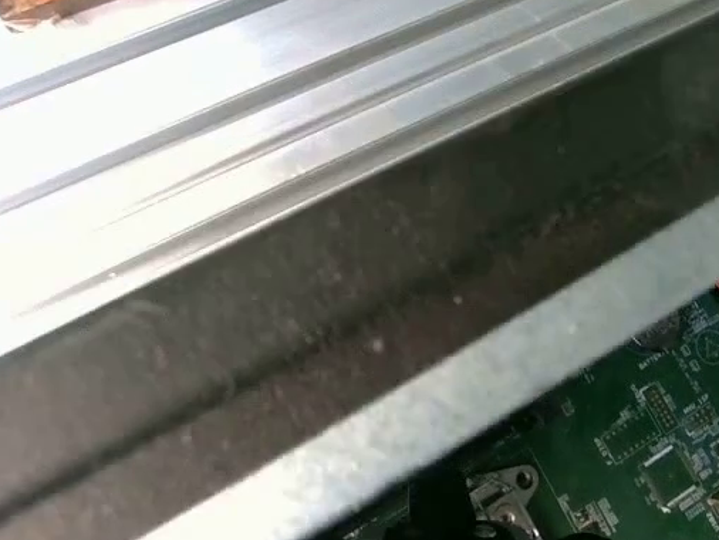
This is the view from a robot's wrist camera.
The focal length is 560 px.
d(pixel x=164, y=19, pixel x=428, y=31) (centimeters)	11
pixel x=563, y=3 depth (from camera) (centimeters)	24
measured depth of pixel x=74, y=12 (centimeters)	22
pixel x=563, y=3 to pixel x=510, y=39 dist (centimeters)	3
